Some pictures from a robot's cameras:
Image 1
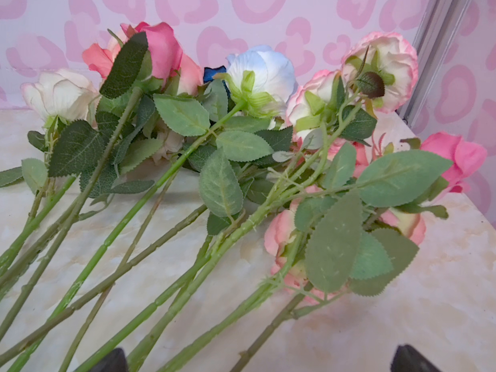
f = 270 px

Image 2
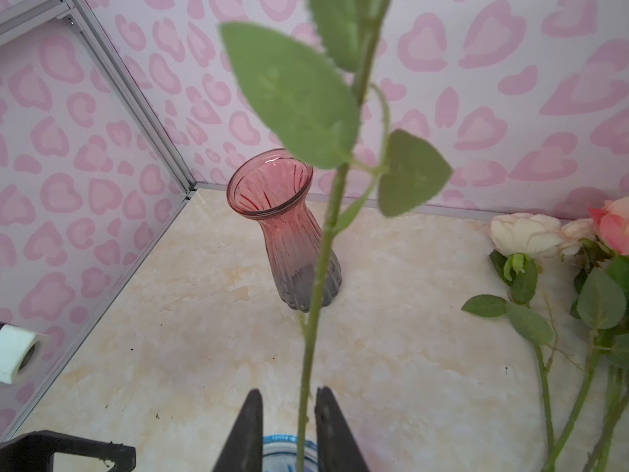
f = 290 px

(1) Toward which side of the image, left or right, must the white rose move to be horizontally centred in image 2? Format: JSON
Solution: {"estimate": "left"}
